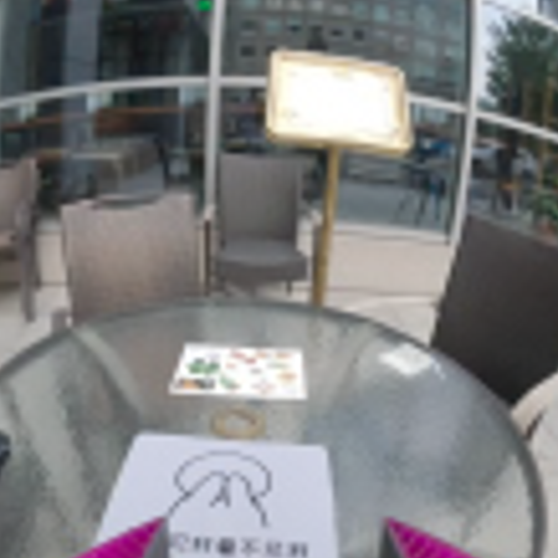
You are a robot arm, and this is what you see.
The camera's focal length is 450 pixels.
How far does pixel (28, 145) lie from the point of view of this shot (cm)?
297.4 centimetres

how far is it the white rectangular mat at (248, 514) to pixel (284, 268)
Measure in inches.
75.6 inches

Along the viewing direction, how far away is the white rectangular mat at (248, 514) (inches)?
18.0 inches

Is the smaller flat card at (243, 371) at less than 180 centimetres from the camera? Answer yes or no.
yes

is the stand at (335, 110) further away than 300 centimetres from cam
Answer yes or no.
no

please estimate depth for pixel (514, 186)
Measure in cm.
318.4 centimetres

